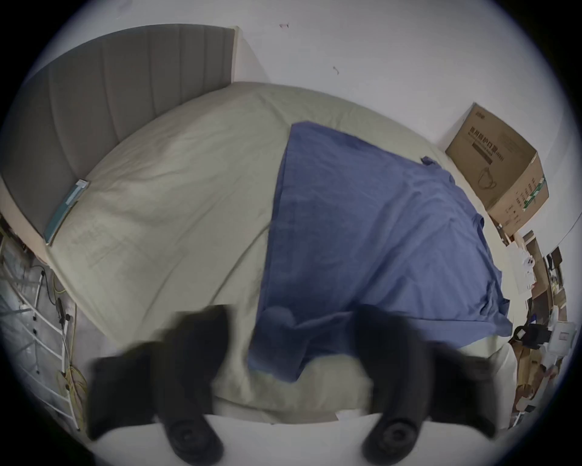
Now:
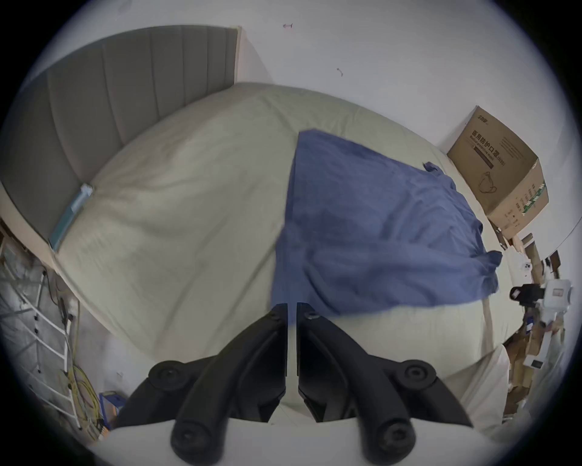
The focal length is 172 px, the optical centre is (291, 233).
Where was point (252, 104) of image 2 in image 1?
[247, 101]
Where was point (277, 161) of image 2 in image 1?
[268, 152]
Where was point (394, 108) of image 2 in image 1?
[391, 105]
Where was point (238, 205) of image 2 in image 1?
[226, 193]
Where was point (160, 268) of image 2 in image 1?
[144, 256]
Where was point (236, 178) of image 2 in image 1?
[226, 168]
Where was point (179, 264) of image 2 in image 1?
[162, 251]
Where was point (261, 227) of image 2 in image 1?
[248, 214]
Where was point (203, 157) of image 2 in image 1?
[194, 149]
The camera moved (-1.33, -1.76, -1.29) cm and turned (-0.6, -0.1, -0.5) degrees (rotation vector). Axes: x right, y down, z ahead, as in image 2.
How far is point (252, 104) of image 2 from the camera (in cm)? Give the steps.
Match in image 1: (247, 101)
Lens distortion: too large to triangulate
Depth ≈ 46.5 cm
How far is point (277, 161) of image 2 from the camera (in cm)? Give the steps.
Match in image 1: (268, 152)
Lens distortion: too large to triangulate
Depth ≈ 29.7 cm
